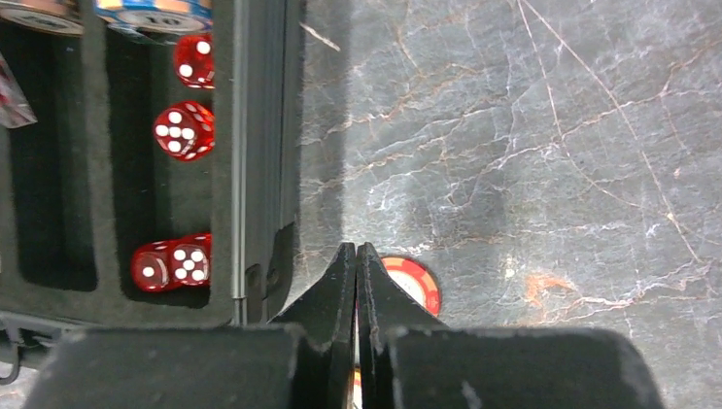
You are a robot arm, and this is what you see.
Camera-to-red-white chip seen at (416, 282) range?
7.4 in.
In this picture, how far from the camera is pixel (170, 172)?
I'd say 7.0 in.
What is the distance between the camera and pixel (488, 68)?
About 6.7 in.
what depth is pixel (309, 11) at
Roughly 7.3 in from the viewpoint.
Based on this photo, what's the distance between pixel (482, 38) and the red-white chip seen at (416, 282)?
roughly 4.2 in
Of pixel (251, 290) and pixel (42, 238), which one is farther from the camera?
It would be pixel (42, 238).
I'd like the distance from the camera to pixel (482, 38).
It's about 6.6 in away.
